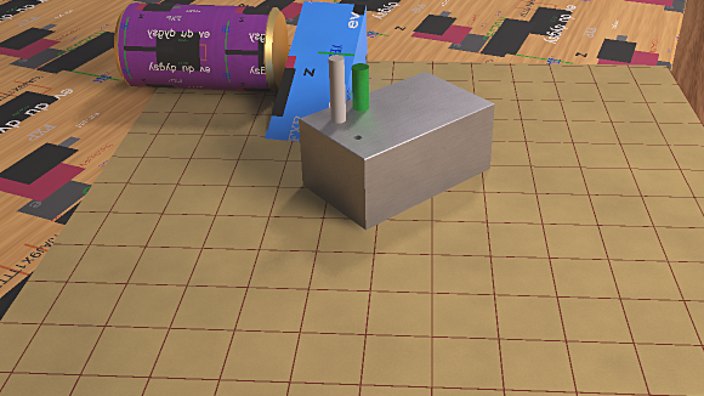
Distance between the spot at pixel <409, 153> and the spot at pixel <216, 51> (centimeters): 20.1
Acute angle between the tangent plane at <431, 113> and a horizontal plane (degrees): 0
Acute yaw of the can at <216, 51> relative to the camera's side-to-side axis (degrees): 8
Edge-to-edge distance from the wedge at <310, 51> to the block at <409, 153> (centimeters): 2.9
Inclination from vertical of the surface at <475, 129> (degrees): 0
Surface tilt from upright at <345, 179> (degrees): 0
